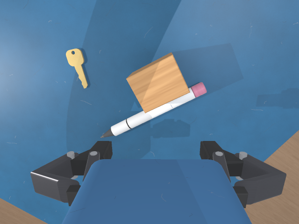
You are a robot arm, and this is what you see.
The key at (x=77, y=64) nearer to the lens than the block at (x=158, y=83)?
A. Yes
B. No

B.

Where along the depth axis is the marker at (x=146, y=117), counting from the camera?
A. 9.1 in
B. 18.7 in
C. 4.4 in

A.

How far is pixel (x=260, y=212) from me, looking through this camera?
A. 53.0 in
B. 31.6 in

A.

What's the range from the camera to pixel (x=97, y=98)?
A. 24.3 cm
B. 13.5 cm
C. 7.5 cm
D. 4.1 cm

A.

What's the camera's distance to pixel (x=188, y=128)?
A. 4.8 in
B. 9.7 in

B.

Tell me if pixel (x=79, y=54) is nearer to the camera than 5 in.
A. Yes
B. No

B.

